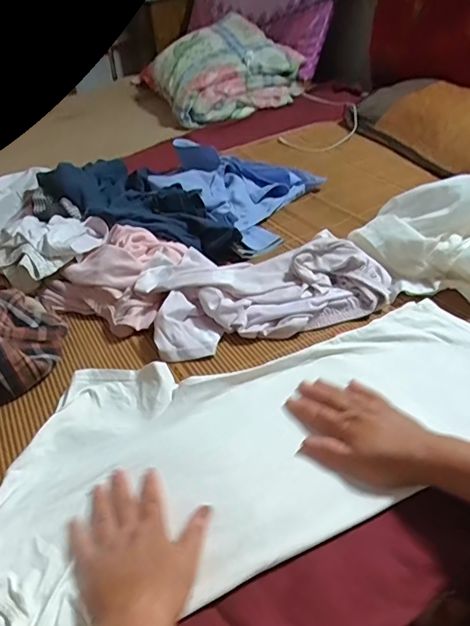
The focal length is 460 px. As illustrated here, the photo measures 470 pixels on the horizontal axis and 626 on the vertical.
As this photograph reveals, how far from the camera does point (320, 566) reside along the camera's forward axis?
0.408 metres

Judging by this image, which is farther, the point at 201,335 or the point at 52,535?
the point at 201,335

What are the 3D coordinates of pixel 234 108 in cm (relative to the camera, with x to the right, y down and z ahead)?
(-0.4, -62.7, 149.8)

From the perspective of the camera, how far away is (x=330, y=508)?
1.481 feet

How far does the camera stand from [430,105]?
1225 mm

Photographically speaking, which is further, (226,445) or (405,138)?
(405,138)

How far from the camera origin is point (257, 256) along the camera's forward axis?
2.895ft

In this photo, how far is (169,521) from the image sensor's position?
0.426 meters

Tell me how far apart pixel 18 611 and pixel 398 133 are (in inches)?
50.35

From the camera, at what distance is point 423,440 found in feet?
1.485

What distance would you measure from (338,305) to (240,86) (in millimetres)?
1027

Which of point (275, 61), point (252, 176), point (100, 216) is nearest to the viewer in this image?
point (100, 216)

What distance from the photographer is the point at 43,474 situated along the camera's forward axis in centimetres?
48.2

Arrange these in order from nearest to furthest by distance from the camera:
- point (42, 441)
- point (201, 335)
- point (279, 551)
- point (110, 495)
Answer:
point (279, 551) < point (110, 495) < point (42, 441) < point (201, 335)

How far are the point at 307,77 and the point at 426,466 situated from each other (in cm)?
160.0

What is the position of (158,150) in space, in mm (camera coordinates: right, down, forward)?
(-227, -477, 1407)

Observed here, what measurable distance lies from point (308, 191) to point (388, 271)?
1.274ft

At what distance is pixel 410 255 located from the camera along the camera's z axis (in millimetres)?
737

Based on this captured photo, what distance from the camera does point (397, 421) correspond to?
0.494 m

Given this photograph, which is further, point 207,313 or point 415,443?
point 207,313

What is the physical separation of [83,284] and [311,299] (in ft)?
1.189

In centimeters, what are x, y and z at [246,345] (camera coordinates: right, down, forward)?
(1.6, 4.7, 67.0)

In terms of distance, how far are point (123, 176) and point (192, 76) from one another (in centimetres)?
62.0
